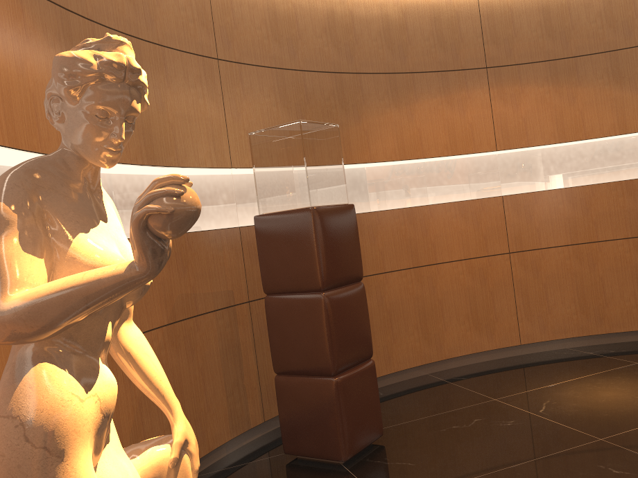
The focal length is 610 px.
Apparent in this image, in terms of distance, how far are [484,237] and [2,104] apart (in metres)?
4.05

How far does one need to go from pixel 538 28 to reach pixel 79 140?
5.11 m

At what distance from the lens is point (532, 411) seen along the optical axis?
4017mm

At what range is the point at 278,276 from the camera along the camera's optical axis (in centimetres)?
364

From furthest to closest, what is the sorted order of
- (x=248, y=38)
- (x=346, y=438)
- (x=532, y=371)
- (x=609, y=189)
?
(x=609, y=189)
(x=532, y=371)
(x=248, y=38)
(x=346, y=438)

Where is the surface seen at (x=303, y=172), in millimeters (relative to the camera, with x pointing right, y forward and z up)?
(-89, 3515, 383)

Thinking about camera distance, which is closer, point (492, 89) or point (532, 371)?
point (532, 371)

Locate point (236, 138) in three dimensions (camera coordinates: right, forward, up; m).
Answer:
(-0.57, 4.25, 0.70)

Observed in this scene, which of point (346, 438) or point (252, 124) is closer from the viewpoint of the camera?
point (346, 438)

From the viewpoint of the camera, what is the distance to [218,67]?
4.17m

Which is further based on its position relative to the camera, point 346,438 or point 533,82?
point 533,82

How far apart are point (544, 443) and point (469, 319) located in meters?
1.96

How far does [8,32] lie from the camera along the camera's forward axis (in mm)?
2577

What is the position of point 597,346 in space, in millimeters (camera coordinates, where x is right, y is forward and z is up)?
(2494, 5471, -966)

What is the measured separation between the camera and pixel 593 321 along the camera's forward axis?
216 inches

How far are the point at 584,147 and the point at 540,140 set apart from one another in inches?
15.4

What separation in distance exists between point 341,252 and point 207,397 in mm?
1220

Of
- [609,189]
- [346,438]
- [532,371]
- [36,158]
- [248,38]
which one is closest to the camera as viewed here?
[36,158]

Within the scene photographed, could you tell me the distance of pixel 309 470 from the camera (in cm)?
354

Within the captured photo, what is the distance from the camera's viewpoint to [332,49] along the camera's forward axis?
4932 millimetres

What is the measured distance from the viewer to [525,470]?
3166 mm

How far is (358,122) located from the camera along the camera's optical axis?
5029 mm

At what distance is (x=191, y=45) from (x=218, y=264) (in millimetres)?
1430
